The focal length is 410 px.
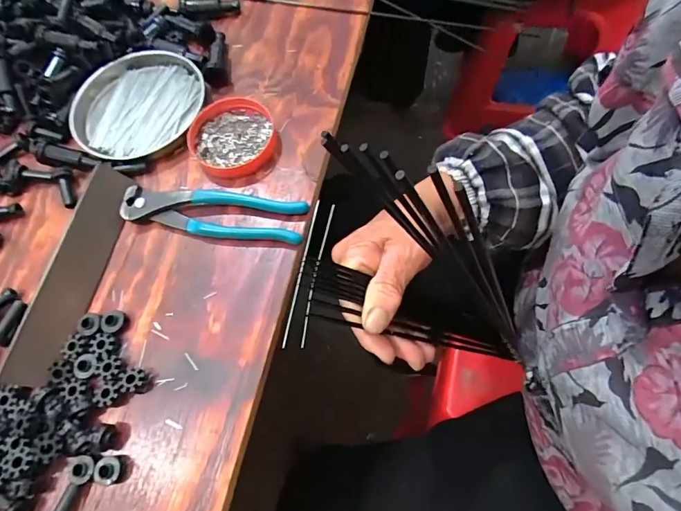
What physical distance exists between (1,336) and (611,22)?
43.99 inches

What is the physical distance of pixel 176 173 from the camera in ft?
1.320

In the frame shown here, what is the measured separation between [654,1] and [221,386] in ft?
1.198

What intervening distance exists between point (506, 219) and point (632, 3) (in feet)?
2.740

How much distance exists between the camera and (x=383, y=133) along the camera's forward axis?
1349 millimetres

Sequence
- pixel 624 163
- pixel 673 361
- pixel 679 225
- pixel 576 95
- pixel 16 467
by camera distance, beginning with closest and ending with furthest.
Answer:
1. pixel 679 225
2. pixel 673 361
3. pixel 624 163
4. pixel 16 467
5. pixel 576 95

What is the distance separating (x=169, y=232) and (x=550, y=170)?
0.331m

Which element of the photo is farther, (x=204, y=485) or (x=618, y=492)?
(x=204, y=485)

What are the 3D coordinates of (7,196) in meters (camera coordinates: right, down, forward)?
(-0.325, -0.057, 0.399)

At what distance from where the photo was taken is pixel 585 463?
0.233 m

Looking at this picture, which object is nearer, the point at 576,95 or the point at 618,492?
the point at 618,492

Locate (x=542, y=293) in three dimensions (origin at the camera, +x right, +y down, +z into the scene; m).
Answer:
(0.161, 0.030, 0.324)

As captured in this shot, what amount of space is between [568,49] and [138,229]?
1419 millimetres

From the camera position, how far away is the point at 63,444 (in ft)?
0.943

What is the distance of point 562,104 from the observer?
1.121ft

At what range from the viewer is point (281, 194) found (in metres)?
0.373

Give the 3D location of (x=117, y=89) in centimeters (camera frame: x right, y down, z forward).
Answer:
(-24.2, -18.0, 44.4)

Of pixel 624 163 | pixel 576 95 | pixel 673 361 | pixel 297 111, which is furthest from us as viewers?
pixel 297 111

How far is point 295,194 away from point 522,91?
49.51 inches

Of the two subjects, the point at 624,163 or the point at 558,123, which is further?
the point at 558,123

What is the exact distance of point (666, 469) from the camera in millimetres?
186

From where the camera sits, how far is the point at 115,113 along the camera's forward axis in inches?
17.00

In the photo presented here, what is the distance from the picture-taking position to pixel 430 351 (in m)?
0.313
